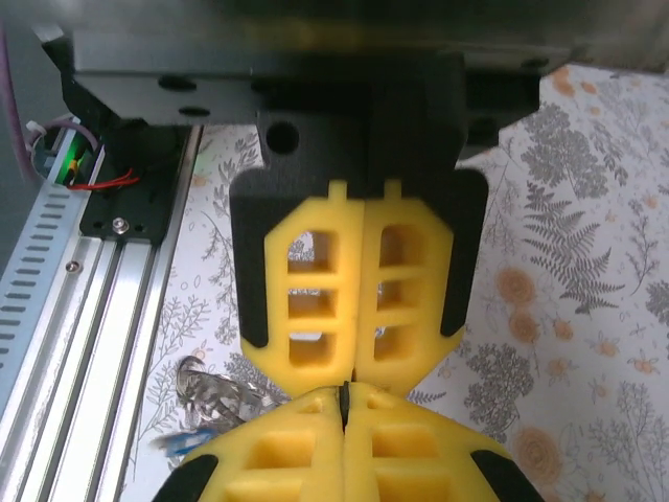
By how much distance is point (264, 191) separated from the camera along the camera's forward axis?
0.261ft

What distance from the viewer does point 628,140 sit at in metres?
0.518

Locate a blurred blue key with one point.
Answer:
[186,440]

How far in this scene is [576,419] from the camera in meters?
0.340

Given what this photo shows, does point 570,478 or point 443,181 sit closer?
point 443,181

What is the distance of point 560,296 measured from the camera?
0.395 metres

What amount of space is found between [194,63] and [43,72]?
0.500 metres

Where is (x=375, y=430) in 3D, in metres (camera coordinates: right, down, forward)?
(0.007, 0.031, 0.070)

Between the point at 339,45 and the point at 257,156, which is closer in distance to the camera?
the point at 339,45

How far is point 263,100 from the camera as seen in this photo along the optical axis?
0.266 ft

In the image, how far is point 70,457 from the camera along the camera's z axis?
281mm

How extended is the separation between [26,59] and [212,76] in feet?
1.722

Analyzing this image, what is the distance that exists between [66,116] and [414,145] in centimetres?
46.1

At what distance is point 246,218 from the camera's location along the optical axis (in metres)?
0.081

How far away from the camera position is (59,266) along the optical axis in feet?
1.125

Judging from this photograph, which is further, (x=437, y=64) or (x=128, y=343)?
(x=128, y=343)

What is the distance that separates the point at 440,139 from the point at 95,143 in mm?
434

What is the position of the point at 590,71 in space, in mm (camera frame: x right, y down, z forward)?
(362, -256, 578)
